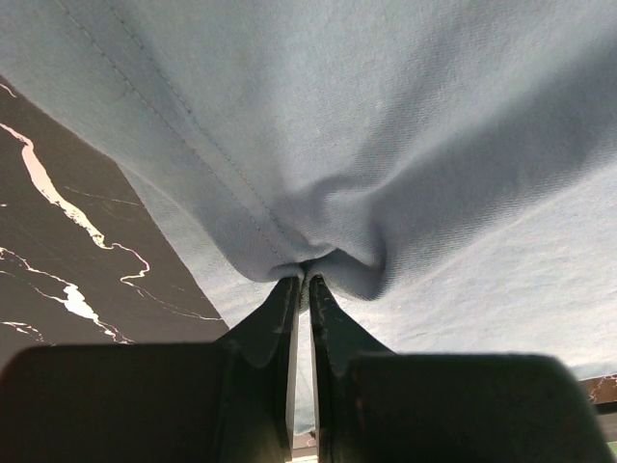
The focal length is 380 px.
Operator: Tell me how far into the scene the point at (510, 176) sits, measured from the camera. (in cm) Round it.
Robot: 13
Operator: The point at (347, 267) and the point at (62, 133): which one is nearer to the camera?
Robot: point at (62, 133)
Operator: The point at (493, 319) or the point at (107, 128): which one is farther away from the camera?
Robot: point at (493, 319)
Operator: Verify: the point at (210, 231) has smaller depth from the camera than the point at (59, 99). Write 1 for yes and 0 for no.
Robot: 0
Operator: Kindly provide the distance between the point at (210, 231) and the point at (347, 267). (in cm) Round it.
Robot: 6
Operator: So how far is the point at (59, 99) from the point at (510, 176) (cm)? Round it.
Robot: 14
Operator: How far are the point at (493, 319) and the point at (107, 128) from each other (cm)? Round it.
Robot: 21
